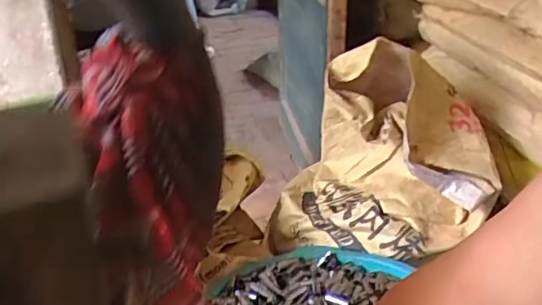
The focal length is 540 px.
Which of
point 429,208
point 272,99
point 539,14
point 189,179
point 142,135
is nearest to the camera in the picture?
point 142,135

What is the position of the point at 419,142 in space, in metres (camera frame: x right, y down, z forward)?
(0.233, -0.016, 0.851)

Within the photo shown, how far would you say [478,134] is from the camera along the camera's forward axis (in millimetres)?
885

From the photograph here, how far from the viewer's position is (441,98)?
88.0cm

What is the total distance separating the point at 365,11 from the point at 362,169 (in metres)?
0.373

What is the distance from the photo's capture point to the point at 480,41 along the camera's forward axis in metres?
0.977

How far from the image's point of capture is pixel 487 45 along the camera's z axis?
37.60 inches

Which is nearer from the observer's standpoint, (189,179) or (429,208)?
(189,179)

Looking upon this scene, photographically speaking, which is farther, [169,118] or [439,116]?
[439,116]

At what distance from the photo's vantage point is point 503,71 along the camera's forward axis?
916 mm

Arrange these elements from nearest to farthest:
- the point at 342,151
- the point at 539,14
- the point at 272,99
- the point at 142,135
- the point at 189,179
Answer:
1. the point at 142,135
2. the point at 189,179
3. the point at 539,14
4. the point at 342,151
5. the point at 272,99

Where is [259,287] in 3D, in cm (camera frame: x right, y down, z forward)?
(-1.8, 20.7, 83.0)

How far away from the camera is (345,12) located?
3.743 ft

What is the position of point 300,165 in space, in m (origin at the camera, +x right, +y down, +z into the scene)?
(0.096, 0.043, 1.754)

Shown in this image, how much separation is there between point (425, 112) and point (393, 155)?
21.2 cm

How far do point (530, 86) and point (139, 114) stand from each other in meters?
0.763

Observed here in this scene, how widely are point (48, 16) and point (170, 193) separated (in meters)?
1.277

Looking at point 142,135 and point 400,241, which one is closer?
point 142,135

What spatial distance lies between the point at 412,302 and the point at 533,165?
2.330 ft

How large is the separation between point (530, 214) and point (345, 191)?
780mm

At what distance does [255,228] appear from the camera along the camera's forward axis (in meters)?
1.097

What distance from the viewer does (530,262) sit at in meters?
0.274

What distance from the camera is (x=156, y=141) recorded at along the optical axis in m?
0.293
